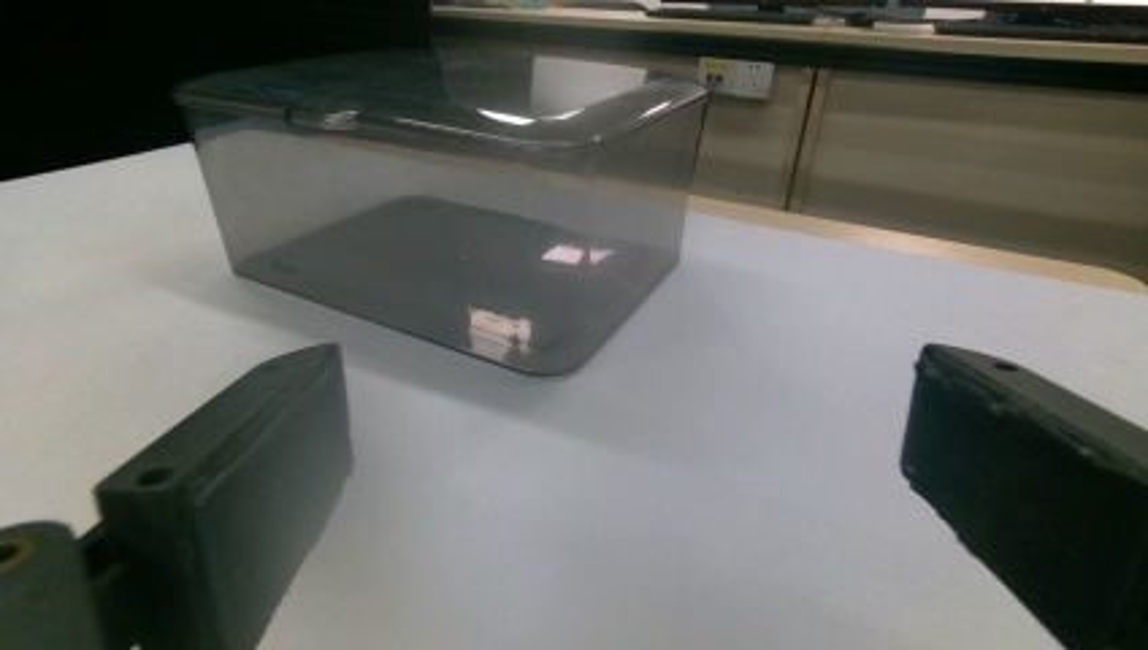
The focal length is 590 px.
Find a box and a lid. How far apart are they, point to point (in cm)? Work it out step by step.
Box: pixel (448, 188), depth ~ 22.7 cm
Lid: pixel (532, 104), depth ~ 23.8 cm
Difference across the image ~ 4.8 cm
Depth difference = 23.8 - 22.7 = 1.1 cm
Total distance = sqrt(difference across the image**2 + depth difference**2) = sqrt(4.8**2 + 1.1**2) = 4.9 cm
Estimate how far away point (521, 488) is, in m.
0.200
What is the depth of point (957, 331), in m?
0.295
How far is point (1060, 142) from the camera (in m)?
1.189
